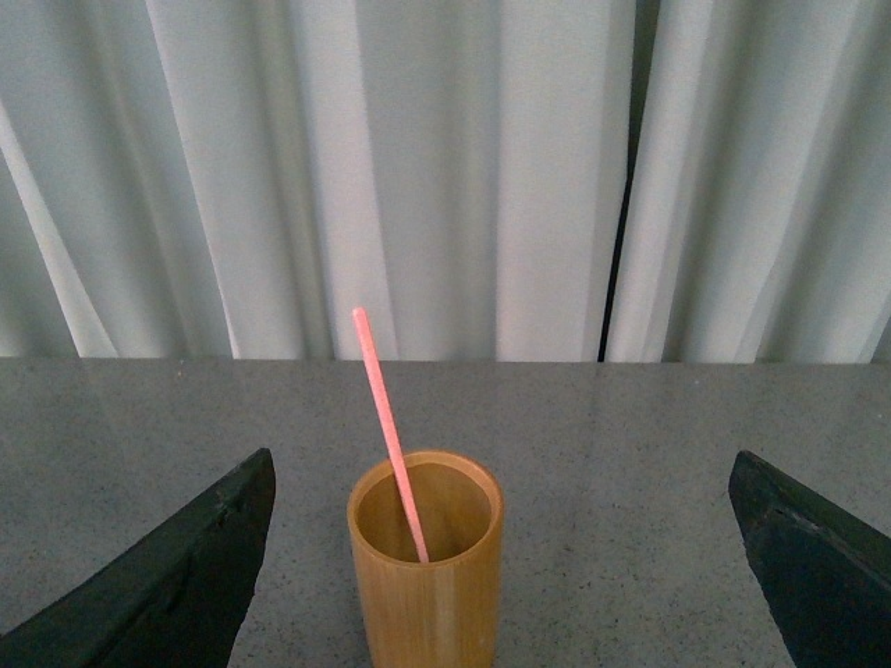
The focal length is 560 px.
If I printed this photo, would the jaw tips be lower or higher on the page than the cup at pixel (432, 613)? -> higher
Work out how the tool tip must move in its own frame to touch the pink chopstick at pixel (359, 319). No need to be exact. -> 6 centimeters to the left, then 7 centimeters down, then 19 centimeters forward
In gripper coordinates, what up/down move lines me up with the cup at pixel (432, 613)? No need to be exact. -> 18 centimeters down
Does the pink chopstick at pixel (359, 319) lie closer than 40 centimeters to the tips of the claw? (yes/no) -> yes
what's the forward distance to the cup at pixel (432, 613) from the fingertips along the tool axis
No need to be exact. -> 9 centimeters
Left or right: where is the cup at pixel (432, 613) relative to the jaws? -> left
